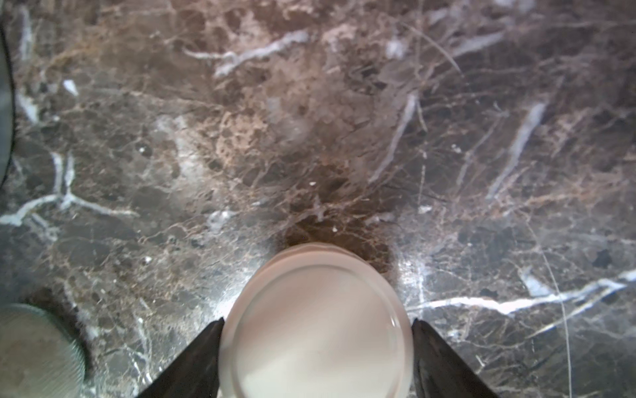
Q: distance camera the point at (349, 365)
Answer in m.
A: Approximately 0.09 m
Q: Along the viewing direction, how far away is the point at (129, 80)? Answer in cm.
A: Approximately 11 cm
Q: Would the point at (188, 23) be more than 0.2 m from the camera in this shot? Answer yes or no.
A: No
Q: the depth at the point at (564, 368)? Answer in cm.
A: Approximately 12 cm
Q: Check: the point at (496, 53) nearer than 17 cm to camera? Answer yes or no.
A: Yes
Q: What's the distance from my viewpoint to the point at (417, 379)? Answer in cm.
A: Approximately 9 cm
